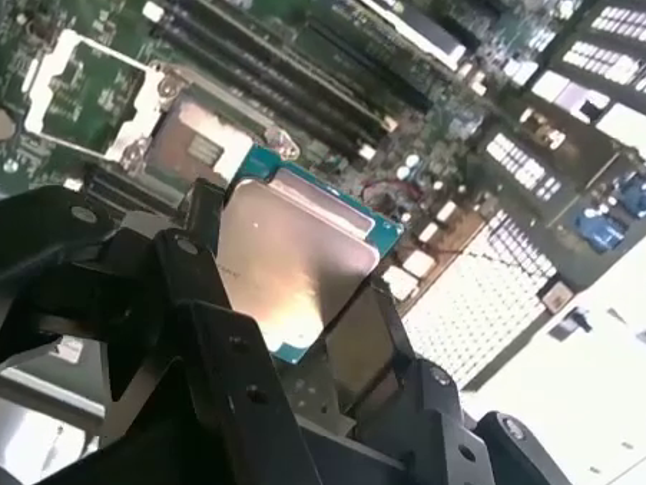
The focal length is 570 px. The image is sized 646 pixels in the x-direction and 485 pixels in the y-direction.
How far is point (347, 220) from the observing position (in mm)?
139

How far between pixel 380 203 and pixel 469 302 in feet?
0.302

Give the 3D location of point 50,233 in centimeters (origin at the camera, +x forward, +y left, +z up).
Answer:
(9.3, 4.6, 0.2)

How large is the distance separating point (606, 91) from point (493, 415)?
0.231 m

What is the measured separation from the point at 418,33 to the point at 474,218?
0.133m

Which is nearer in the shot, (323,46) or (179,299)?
(179,299)

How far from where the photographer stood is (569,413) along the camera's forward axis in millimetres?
529

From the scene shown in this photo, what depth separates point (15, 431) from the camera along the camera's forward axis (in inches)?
15.36

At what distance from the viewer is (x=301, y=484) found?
0.215 feet

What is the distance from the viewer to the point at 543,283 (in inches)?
10.89

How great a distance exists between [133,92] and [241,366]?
28.8cm

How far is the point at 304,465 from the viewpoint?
6.9cm

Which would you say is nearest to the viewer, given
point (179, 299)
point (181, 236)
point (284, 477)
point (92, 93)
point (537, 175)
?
point (284, 477)

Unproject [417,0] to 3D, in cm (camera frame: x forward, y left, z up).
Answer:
(32.5, -5.1, 13.3)

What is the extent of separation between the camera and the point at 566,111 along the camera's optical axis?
31.0cm

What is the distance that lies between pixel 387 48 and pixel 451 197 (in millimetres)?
102

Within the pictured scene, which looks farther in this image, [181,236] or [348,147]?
[348,147]

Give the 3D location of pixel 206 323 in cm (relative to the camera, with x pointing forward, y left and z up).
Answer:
(8.5, 1.8, -1.2)

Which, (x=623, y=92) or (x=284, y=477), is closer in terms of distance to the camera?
(x=284, y=477)

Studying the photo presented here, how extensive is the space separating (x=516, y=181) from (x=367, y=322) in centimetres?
20.6

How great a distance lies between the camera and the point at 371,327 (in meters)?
0.136

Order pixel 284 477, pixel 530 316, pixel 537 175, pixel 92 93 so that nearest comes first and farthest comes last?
pixel 284 477 < pixel 530 316 < pixel 537 175 < pixel 92 93

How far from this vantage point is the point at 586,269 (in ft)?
0.846
